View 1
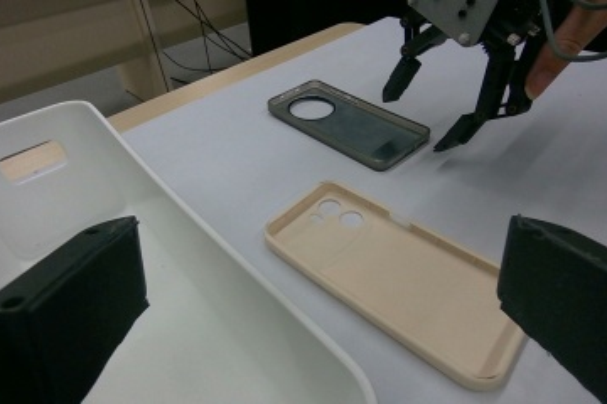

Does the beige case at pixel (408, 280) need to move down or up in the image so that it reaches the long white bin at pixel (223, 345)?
down

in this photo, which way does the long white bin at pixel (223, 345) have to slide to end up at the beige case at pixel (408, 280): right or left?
right

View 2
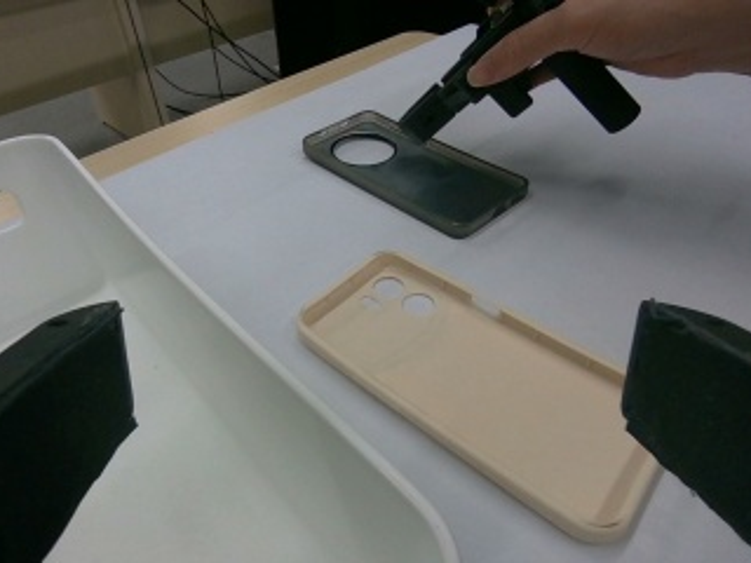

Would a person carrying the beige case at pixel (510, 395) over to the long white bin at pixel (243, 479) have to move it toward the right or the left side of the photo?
left

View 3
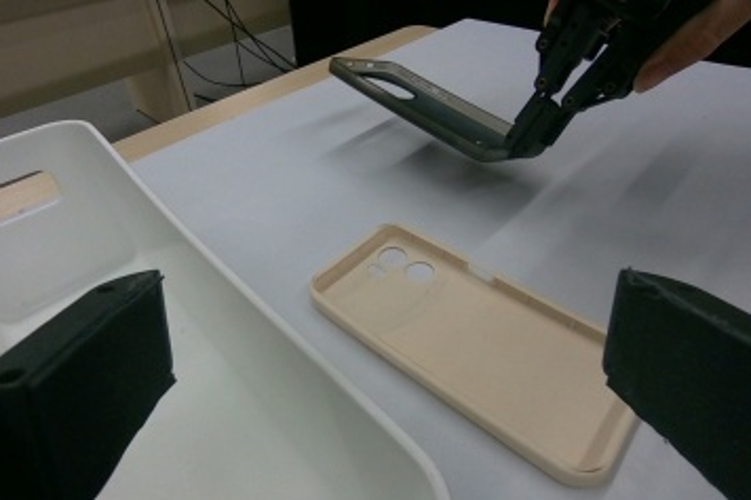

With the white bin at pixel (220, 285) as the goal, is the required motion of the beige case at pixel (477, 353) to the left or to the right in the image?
left

